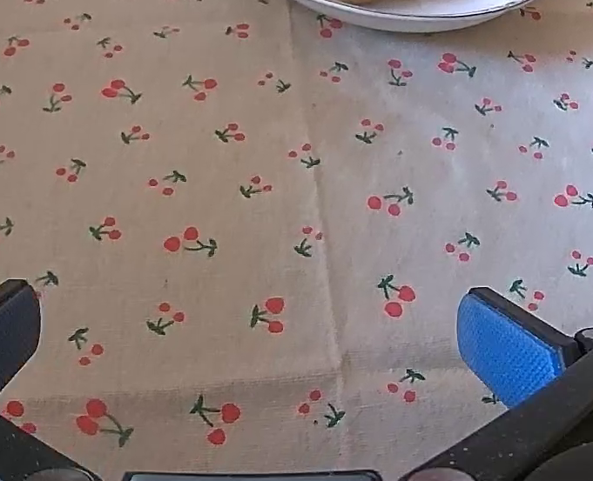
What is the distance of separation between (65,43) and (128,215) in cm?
11.3

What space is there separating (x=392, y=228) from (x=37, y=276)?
138 mm

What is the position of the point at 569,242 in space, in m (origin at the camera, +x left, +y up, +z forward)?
(-0.112, -0.003, 0.251)

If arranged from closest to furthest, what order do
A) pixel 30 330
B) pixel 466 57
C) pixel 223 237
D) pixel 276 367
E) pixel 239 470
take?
pixel 30 330, pixel 239 470, pixel 276 367, pixel 223 237, pixel 466 57

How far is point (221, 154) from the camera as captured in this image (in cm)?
27.1

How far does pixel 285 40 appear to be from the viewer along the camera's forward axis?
12.24 inches

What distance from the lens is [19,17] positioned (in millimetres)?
312

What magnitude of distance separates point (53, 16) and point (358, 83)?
0.541ft

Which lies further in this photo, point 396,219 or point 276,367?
point 396,219

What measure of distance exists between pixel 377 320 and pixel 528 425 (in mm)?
155

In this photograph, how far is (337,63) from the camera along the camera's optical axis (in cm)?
30.4

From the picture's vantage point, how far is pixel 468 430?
0.210 m

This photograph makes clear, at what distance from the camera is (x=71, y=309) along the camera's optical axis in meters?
0.228

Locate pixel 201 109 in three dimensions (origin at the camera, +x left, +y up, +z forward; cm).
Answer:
(4.2, 5.8, 28.4)

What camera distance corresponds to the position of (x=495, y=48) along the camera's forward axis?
310 millimetres

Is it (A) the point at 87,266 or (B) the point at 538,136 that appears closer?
(A) the point at 87,266

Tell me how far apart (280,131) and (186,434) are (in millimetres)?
135

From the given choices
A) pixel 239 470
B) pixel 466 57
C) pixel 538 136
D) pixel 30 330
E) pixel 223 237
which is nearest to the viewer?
pixel 30 330

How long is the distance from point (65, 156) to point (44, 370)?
0.097m

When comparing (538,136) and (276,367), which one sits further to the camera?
(538,136)

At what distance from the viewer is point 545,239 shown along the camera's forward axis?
252mm

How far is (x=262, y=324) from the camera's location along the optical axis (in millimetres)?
230

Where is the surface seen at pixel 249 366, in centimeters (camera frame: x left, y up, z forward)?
(1.6, -4.3, 22.1)
